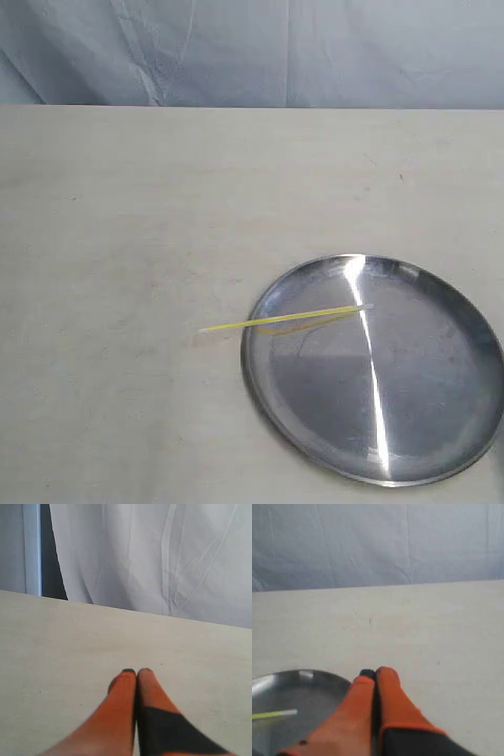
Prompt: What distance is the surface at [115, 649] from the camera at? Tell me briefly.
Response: Looks like 510 mm.

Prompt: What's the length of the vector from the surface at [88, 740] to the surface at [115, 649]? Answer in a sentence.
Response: I'd say 446 mm.

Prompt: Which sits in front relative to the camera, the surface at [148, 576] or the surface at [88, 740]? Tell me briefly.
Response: Looks like the surface at [88, 740].

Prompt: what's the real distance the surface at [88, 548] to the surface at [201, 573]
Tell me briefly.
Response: Roughly 347 mm.

